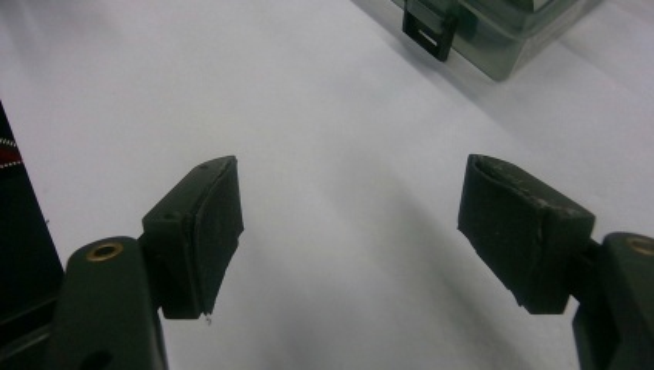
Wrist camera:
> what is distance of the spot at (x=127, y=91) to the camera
The camera is 20.0 cm from the spot at (x=127, y=91).
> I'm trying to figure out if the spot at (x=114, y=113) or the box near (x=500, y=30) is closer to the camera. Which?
That's the box near (x=500, y=30).
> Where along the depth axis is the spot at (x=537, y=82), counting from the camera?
Roughly 14.6 cm.
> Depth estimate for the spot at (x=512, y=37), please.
Depth: 12.2 cm.
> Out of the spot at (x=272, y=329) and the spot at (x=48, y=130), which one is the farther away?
the spot at (x=48, y=130)
